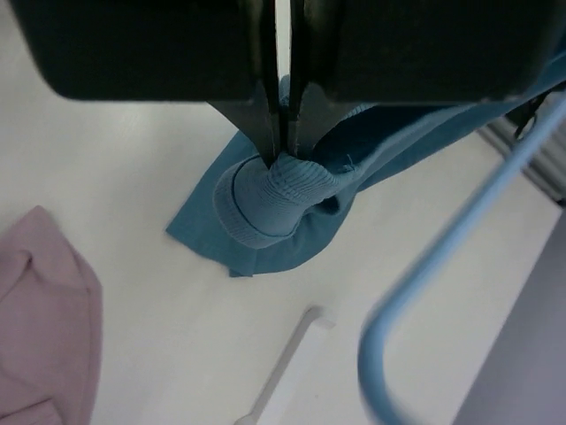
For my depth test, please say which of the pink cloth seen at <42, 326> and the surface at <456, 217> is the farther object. The surface at <456, 217>
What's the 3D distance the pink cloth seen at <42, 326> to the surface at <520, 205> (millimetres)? 648 millimetres
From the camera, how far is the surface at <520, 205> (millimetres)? 531 millimetres
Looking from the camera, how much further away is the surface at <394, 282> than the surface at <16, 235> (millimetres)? 162 millimetres
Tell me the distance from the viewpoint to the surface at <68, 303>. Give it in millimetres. 343 millimetres
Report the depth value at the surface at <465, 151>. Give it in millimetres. 485 millimetres
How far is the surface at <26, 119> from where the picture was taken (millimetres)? 322 millimetres
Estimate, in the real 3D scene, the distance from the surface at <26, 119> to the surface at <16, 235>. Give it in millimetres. 109 millimetres
